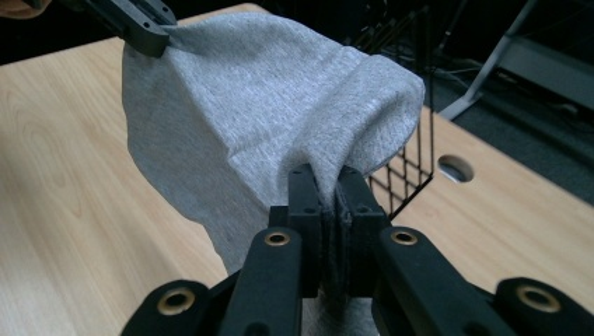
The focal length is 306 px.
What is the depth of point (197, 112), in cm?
16.9
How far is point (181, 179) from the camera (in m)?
0.199
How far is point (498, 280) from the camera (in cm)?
31.7
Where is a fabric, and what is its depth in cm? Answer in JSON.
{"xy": [266, 111], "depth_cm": 16.9}
